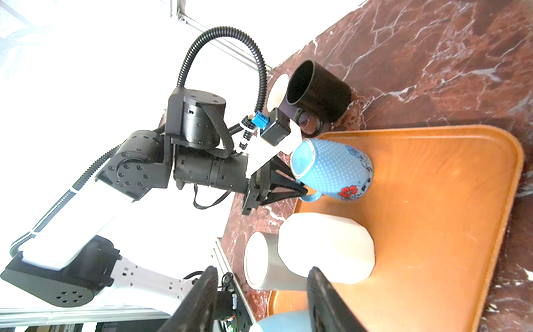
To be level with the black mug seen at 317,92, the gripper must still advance 291 mm.
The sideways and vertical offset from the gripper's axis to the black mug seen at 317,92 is 107 mm to the right and 50 mm up.
